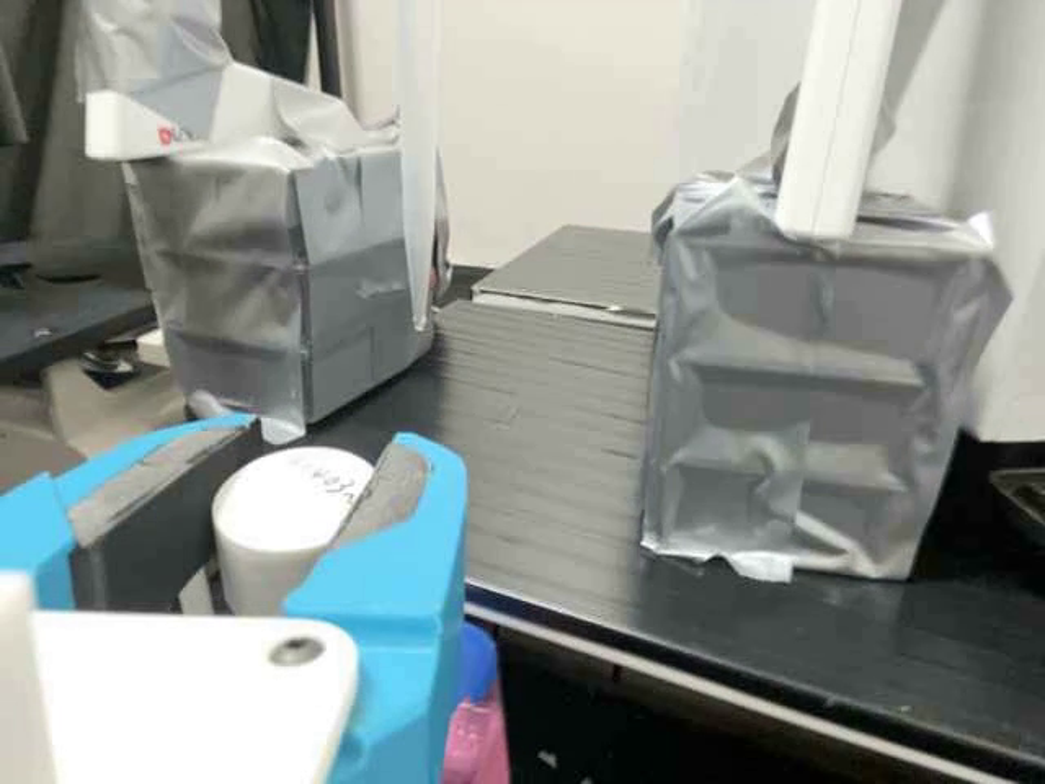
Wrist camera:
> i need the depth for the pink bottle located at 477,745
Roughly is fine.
~214 mm
